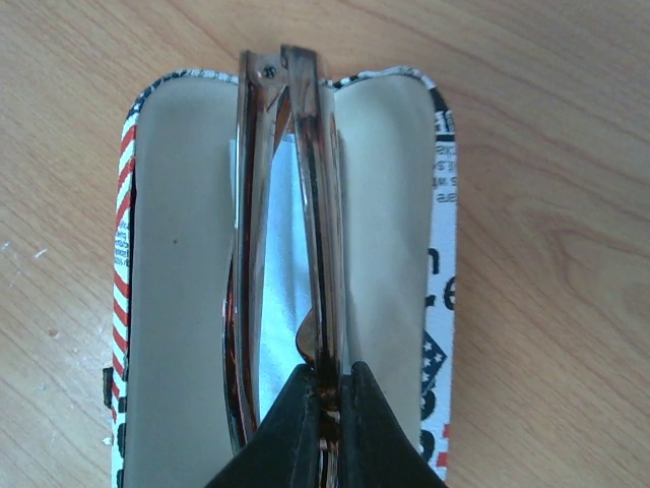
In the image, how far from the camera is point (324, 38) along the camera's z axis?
0.489 feet

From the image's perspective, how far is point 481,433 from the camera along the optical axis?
0.149 metres

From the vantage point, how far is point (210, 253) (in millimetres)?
116

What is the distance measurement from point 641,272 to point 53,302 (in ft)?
0.761

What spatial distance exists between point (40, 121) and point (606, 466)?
10.29 inches

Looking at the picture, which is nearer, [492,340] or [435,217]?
[435,217]

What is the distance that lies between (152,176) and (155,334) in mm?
44

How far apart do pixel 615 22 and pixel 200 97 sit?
0.142 metres

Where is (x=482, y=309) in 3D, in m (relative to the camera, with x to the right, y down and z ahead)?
(0.059, 0.025, 0.147)

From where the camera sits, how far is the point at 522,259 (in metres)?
0.144

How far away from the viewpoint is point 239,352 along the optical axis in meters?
0.111

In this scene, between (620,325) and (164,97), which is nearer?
(164,97)

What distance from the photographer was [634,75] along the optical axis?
0.136 meters

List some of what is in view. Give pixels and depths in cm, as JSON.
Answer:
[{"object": "open tan case", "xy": [173, 223], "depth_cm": 11.2}, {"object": "light blue cloth", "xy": [279, 306], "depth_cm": 12.2}, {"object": "sunglasses", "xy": [316, 193], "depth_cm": 9.0}]

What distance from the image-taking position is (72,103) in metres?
0.164

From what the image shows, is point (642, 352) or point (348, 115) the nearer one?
point (348, 115)

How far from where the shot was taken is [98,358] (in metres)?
0.169

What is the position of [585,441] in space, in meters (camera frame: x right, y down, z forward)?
(0.096, 0.073, 0.145)
